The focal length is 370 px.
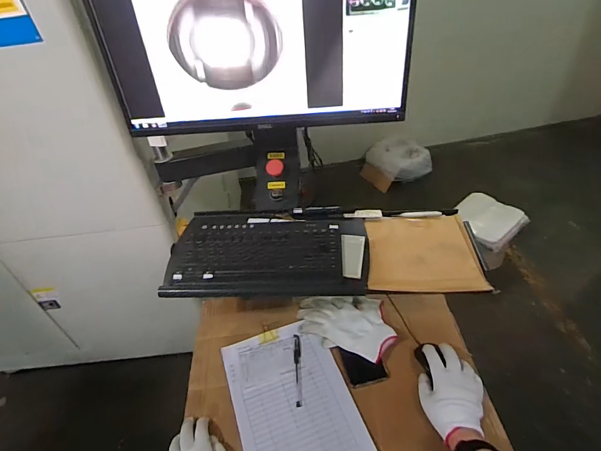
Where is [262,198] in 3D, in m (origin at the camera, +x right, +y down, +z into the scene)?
(-0.091, -0.066, 0.894)

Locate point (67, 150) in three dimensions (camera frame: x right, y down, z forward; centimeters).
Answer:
(-67.8, -21.9, 108.1)

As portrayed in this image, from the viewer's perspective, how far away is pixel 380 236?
29.18 inches

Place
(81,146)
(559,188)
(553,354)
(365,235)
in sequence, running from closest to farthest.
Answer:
1. (365,235)
2. (81,146)
3. (553,354)
4. (559,188)

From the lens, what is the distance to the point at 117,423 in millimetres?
1349

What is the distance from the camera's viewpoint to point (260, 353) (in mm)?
769

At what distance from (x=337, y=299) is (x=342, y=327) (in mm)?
71

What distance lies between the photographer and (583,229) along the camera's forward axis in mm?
1711

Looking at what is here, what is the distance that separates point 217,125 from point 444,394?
2.165 feet

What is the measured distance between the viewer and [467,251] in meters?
0.700

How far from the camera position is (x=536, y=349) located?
1506mm

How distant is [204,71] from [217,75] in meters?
0.025

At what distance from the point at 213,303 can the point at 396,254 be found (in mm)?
442

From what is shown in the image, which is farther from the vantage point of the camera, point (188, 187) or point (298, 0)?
point (188, 187)

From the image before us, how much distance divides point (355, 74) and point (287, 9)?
0.537 ft

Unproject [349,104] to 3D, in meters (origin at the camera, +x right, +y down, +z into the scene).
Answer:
(0.094, -0.233, 0.714)

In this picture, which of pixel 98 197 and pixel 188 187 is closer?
pixel 188 187

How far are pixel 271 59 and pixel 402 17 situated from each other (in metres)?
0.234

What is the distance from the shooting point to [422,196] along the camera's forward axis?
227.9cm

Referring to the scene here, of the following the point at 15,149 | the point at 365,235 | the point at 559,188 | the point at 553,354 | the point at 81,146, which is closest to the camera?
the point at 365,235

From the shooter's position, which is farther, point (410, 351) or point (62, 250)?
point (62, 250)

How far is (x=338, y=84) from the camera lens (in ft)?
2.263

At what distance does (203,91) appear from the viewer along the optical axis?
0.702 metres
